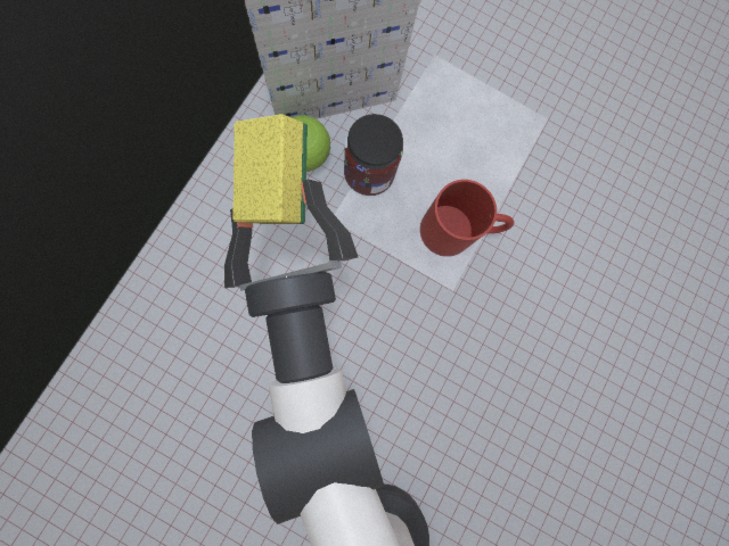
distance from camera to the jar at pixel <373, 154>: 546 mm
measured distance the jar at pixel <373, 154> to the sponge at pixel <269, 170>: 182 mm
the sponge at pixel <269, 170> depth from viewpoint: 401 mm
